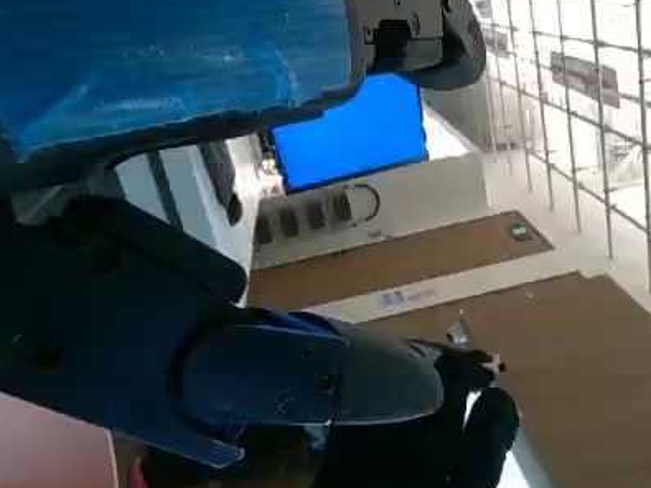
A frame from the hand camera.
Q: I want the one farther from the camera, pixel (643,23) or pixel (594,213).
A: pixel (594,213)
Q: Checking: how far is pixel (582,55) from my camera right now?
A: 433 cm
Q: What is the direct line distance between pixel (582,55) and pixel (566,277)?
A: 160 cm
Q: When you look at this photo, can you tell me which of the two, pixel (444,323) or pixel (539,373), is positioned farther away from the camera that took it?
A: pixel (444,323)
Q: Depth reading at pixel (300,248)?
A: 512 cm
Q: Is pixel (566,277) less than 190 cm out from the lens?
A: no
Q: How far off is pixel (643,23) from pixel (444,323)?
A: 214 cm
